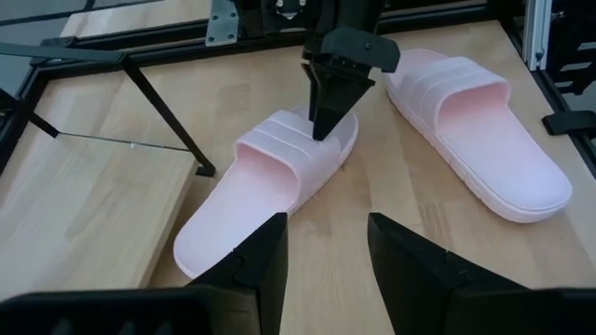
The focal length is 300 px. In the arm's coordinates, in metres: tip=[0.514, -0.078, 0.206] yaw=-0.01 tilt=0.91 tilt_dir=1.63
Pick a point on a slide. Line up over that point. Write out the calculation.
Slide: pixel (271, 181)
Where the gripper would land: (330, 306)
Offset right in the picture ≈ -0.059 m
Offset up in the picture ≈ 0.123 m
Picture right, in the arm's axes = (cos(yaw), sin(yaw)) = (cos(-0.01), sin(-0.01)) = (1.000, -0.010)
Picture up, in the arm's axes = (-sin(yaw), cos(yaw)) = (0.010, 1.000)
Move = offset right · picture right + offset up · picture up = -0.059 · (1.000, -0.010) + 0.123 · (0.010, 1.000) = (-0.058, 0.124) m
Target = tip + move = (0.514, -0.078) + (-0.058, 0.124) = (0.456, 0.046) m
Distance to move = √((-0.058)² + 0.124²) = 0.137 m
Lined up to begin with (within 0.02 m)? 0.137 ≥ 0.02, so no
